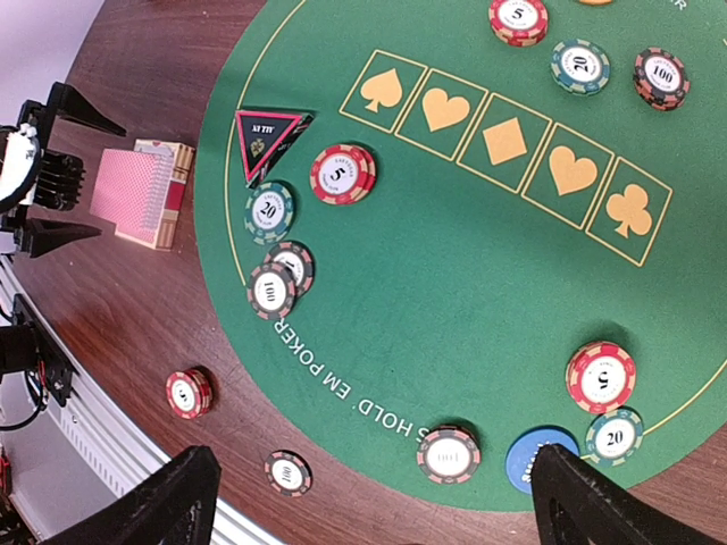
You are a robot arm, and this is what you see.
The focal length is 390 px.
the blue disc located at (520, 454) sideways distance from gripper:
right 9.4 centimeters
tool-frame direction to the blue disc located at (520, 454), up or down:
down
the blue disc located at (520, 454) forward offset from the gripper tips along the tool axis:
8.4 centimeters
